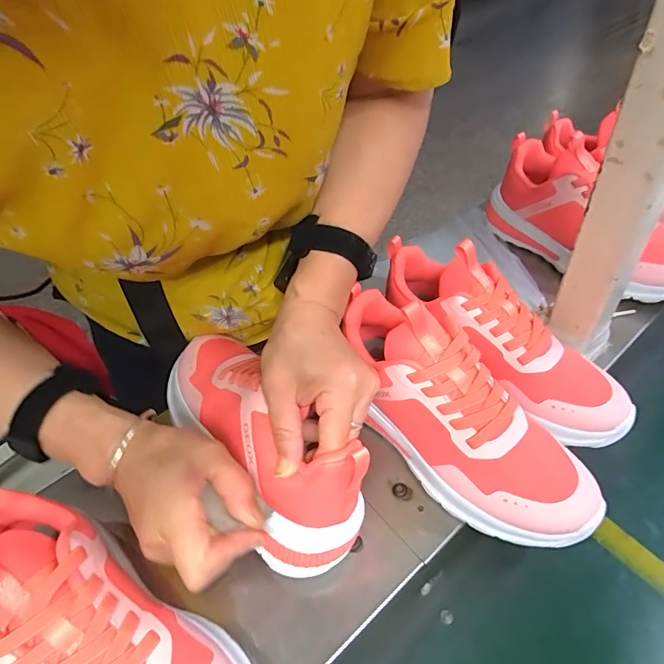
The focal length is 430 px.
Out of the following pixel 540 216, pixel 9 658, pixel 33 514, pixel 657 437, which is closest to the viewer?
pixel 9 658

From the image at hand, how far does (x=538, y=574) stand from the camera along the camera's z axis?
0.325 meters

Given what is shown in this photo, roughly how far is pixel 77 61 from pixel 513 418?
32.3 centimetres

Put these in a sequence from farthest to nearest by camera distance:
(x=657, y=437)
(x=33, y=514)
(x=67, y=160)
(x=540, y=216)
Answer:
(x=540, y=216) → (x=657, y=437) → (x=33, y=514) → (x=67, y=160)

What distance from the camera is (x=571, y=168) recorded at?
0.457 meters

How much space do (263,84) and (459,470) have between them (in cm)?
27.6

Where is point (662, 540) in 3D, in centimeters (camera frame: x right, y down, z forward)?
(25.1, 15.9, 32.7)

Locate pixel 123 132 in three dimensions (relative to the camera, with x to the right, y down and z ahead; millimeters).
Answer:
(-100, -95, 206)

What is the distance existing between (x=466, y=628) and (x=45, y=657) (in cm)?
25.9

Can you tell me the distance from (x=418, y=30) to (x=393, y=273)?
0.189m

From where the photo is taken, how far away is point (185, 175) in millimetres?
233

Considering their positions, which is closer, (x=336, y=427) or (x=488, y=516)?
(x=336, y=427)

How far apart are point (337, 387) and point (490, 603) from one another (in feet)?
0.662

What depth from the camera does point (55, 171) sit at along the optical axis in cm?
20.4

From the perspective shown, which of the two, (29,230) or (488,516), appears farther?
(488,516)

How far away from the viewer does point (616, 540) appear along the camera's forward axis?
330mm

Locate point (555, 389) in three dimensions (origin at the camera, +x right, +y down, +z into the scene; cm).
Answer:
(17.8, 4.6, 34.3)

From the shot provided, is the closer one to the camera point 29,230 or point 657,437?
point 29,230

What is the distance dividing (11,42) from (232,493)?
250 millimetres

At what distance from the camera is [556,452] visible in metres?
0.305

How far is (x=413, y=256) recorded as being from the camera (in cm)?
40.3

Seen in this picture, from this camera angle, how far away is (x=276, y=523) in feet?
0.935

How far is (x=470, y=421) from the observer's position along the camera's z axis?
1.009 feet
